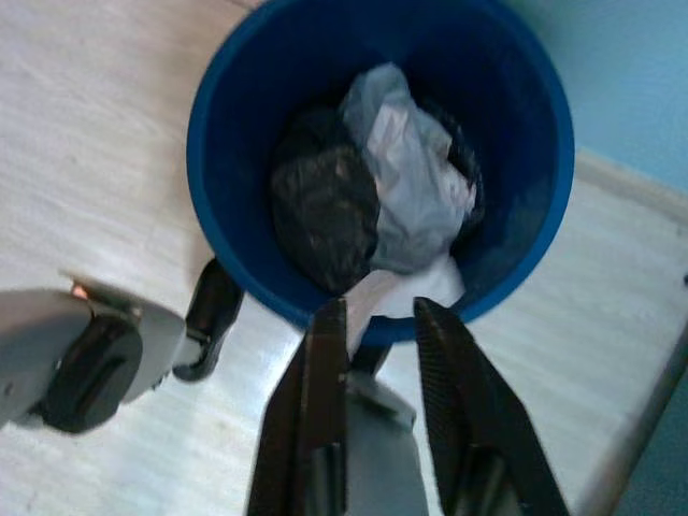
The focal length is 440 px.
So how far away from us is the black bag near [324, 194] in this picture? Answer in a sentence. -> From where the picture was taken, the black bag near [324, 194] is about 455 millimeters away.
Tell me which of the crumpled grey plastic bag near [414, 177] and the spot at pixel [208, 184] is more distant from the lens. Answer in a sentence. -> From the camera's viewpoint, the farther of the crumpled grey plastic bag near [414, 177] and the spot at pixel [208, 184] is the crumpled grey plastic bag near [414, 177].
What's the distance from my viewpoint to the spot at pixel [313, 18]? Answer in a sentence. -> The spot at pixel [313, 18] appears at a camera distance of 388 millimeters.
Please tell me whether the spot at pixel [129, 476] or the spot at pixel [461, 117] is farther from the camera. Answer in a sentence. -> Between the spot at pixel [129, 476] and the spot at pixel [461, 117], the greater distance from the camera belongs to the spot at pixel [129, 476].
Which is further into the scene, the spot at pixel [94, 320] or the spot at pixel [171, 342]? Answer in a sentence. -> From the camera's viewpoint, the farther of the spot at pixel [94, 320] and the spot at pixel [171, 342] is the spot at pixel [171, 342].
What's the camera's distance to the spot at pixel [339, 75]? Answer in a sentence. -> The spot at pixel [339, 75] is at a depth of 497 millimeters.
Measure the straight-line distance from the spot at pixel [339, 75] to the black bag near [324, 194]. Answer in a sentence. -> The segment joining the spot at pixel [339, 75] and the black bag near [324, 194] has a length of 147 millimeters.
